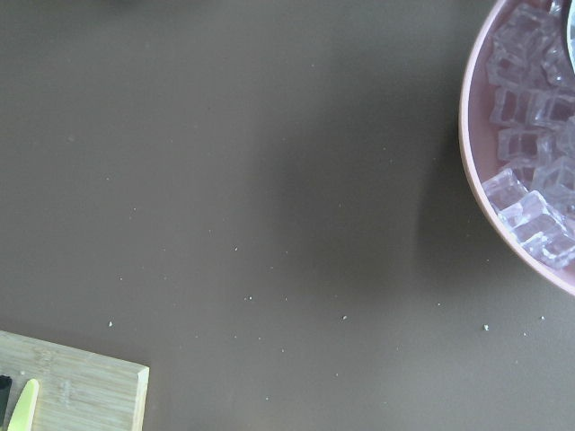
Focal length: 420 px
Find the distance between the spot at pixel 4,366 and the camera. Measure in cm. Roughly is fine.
34 cm
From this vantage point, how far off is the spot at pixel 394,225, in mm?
304 mm
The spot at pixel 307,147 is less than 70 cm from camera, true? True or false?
True
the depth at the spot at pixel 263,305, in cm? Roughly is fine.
32 cm
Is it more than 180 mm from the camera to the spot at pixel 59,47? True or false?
True
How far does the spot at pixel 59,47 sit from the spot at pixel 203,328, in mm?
270 mm
